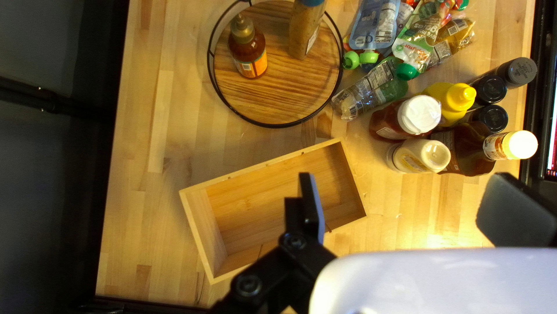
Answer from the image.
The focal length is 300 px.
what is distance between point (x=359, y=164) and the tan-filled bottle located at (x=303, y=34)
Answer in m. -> 0.254 m
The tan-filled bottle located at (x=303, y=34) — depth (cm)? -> 44.8 cm
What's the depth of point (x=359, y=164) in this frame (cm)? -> 57.0 cm
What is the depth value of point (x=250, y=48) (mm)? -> 431 mm
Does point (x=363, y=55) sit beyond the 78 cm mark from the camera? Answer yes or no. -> No
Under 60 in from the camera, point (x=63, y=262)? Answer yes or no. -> Yes
